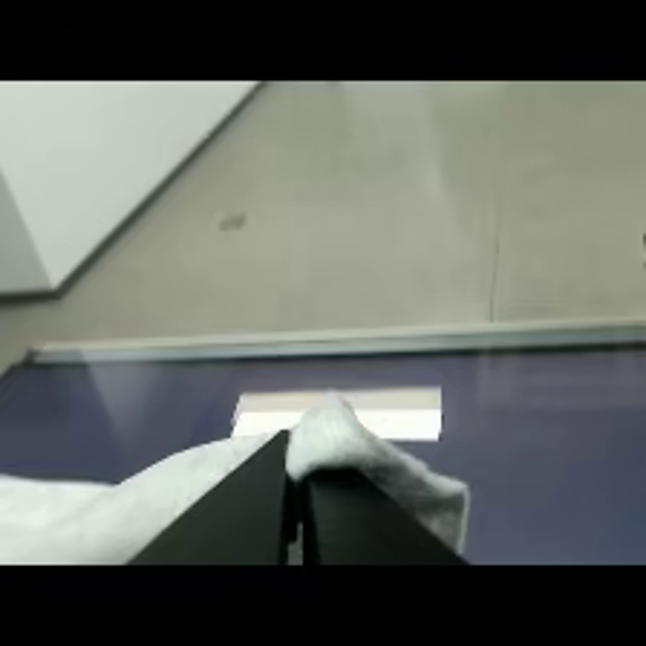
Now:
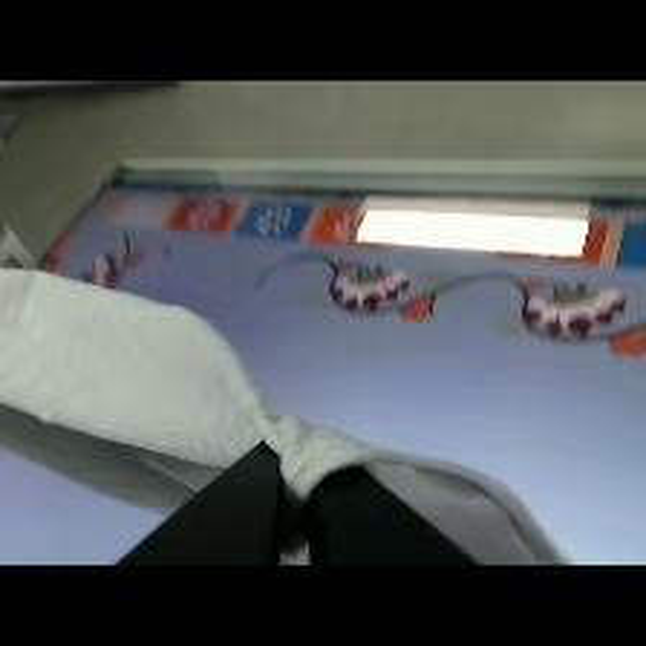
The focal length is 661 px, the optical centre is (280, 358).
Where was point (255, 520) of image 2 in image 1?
on the gripper
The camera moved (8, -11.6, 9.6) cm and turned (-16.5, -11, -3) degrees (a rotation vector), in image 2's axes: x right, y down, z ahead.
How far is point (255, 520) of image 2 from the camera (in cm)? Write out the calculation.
Same point in image 1: it moves with the camera, so can't triangulate
Estimated depth ≈ 14.6 cm
